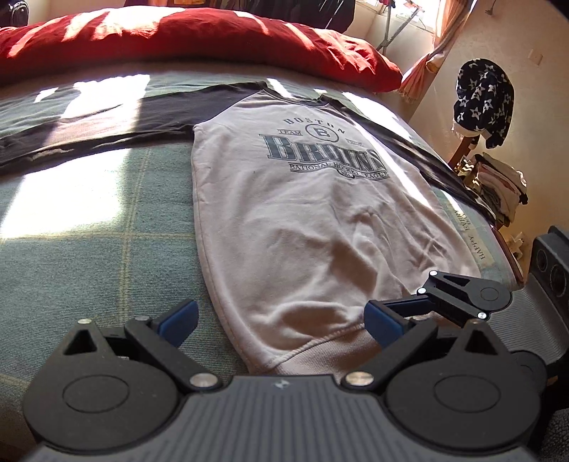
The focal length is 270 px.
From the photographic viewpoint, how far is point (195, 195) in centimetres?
26.6

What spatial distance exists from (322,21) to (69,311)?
2.05 metres

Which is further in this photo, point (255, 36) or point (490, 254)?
point (255, 36)

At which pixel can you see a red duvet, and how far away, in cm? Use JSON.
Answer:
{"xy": [185, 39], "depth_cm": 53.0}

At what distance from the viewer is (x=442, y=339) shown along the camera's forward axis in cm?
7.8

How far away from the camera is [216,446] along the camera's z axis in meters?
0.04

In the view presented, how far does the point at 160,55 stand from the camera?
53.3 centimetres

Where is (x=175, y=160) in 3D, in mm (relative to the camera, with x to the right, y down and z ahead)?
(-132, -98, 301)

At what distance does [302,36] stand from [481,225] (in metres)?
0.79

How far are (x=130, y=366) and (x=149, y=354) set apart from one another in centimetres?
1.1

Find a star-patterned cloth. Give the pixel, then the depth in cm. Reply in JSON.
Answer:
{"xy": [485, 101], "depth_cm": 71.7}

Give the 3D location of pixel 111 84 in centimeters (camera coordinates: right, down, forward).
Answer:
(-37.2, -34.1, 41.7)

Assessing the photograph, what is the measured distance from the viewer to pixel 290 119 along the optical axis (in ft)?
1.46

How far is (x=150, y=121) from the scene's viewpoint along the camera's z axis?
0.33m

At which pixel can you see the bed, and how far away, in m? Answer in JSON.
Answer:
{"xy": [89, 231], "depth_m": 0.208}

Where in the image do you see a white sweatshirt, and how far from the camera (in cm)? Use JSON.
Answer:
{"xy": [313, 213], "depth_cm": 29.8}

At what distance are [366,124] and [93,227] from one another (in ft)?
1.95

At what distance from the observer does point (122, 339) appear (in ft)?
0.26

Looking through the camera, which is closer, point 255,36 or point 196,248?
point 196,248

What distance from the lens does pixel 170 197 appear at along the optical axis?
0.27 m

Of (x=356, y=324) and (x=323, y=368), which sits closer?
(x=323, y=368)
